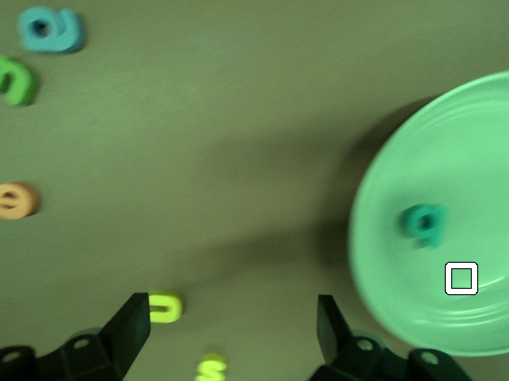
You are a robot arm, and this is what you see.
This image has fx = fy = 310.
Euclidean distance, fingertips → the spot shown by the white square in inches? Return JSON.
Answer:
{"value_in": 7.1}
